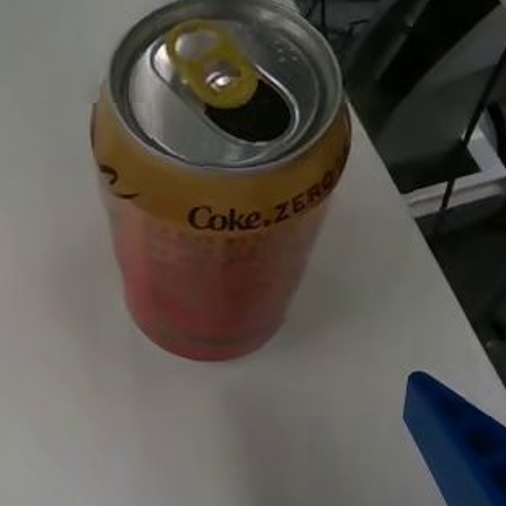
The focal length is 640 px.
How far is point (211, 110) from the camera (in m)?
0.149
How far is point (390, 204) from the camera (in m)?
0.281
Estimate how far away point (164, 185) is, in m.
0.144
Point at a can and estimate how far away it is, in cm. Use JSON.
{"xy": [219, 191], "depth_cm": 14.1}
